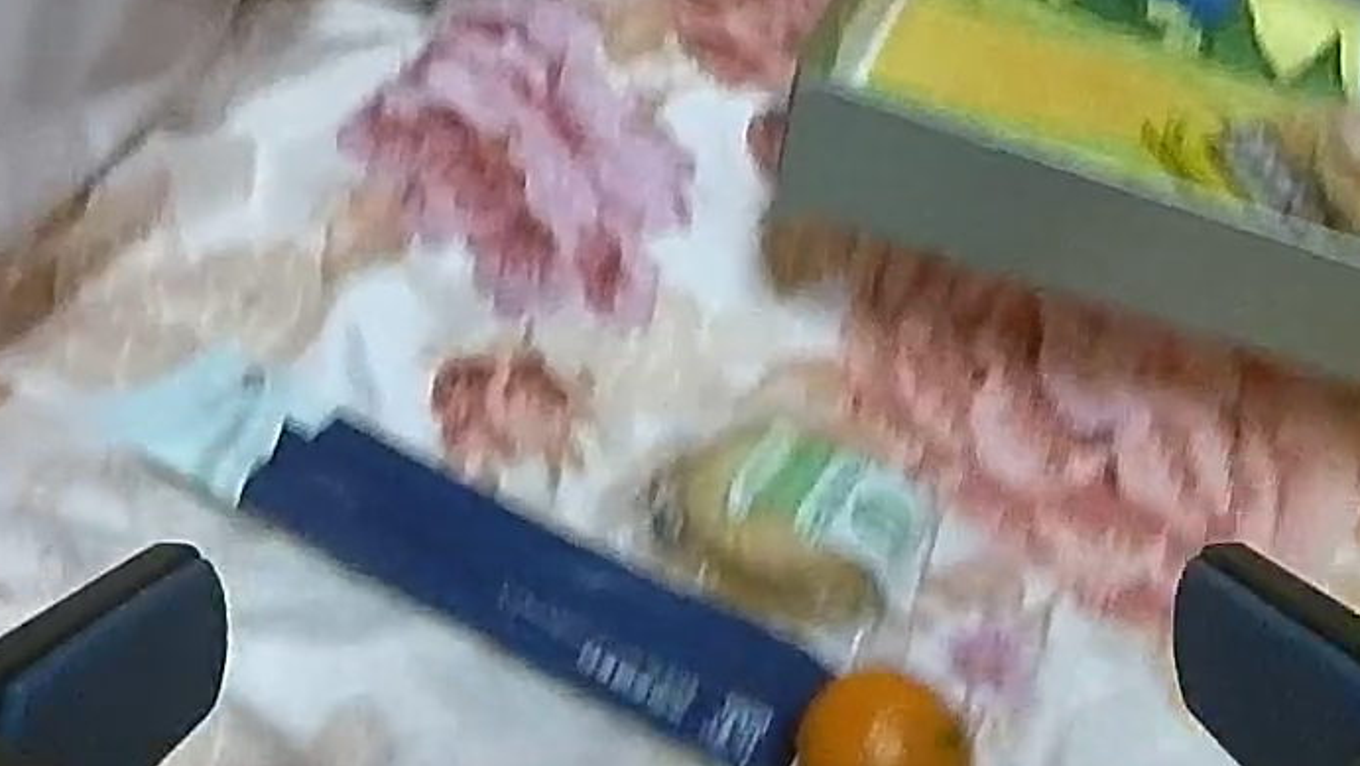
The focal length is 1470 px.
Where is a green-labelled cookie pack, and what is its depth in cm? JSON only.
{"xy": [784, 522], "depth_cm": 31.5}
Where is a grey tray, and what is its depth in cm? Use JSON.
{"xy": [1335, 296], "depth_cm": 30.8}
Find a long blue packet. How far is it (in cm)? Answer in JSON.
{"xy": [528, 611], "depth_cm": 28.8}
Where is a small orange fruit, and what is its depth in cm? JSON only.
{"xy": [886, 759], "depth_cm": 25.7}
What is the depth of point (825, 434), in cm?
36.6
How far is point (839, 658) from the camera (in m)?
0.305
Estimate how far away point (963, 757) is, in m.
0.262
